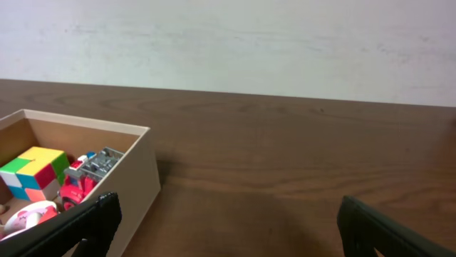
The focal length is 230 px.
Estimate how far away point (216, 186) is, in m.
0.332
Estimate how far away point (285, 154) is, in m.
0.400
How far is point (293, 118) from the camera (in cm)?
50.6
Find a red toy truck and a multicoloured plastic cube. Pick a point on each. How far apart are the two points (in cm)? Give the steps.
Red toy truck: at (86, 171), depth ≈ 24.1 cm
Multicoloured plastic cube: at (32, 175), depth ≈ 27.0 cm
Gap across the image ≈ 8.2 cm
Depth gap = 27.0 - 24.1 = 2.9 cm
Total distance = √(gap across the image² + depth gap²) = √(8.2² + 2.9²) = 8.7 cm
